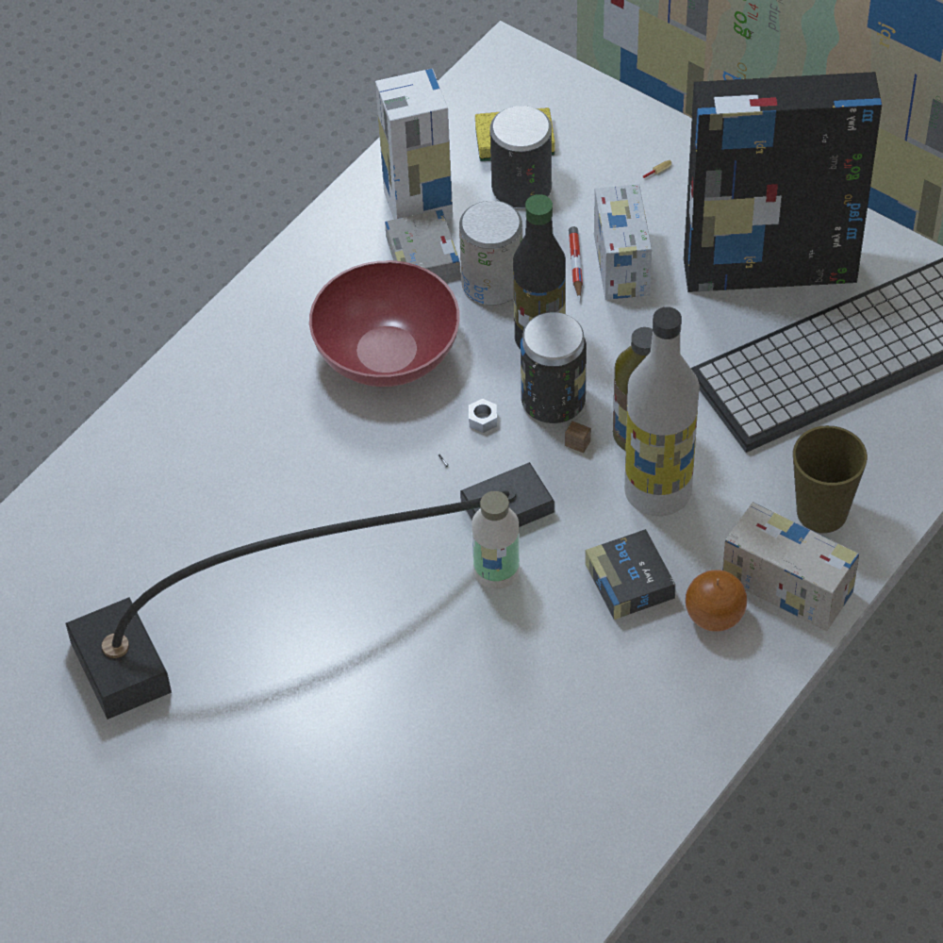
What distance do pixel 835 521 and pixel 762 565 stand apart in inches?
5.07

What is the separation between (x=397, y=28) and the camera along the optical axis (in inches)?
176.58

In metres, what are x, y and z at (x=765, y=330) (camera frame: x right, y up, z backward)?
(0.345, 0.165, -3.141)

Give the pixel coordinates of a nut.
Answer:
[479,409]

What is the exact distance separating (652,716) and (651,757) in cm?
5.1

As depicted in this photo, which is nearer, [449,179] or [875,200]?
[449,179]

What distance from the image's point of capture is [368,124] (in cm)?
435.7

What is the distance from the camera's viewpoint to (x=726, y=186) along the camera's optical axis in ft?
9.943

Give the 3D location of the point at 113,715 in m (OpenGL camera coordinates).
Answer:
(-0.380, -0.259, -2.845)

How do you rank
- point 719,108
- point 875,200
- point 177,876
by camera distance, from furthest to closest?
point 875,200
point 719,108
point 177,876

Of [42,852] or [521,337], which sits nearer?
[42,852]

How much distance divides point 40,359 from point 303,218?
37.22 inches

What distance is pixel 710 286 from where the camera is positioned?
10.402ft

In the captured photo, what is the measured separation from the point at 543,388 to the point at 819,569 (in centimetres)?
38.6

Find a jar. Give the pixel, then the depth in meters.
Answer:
[553,368], 2.984 meters

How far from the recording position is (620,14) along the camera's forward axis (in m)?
3.605

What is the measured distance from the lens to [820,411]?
10.009 ft

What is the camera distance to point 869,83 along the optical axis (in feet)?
9.701

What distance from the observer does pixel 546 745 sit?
2816mm
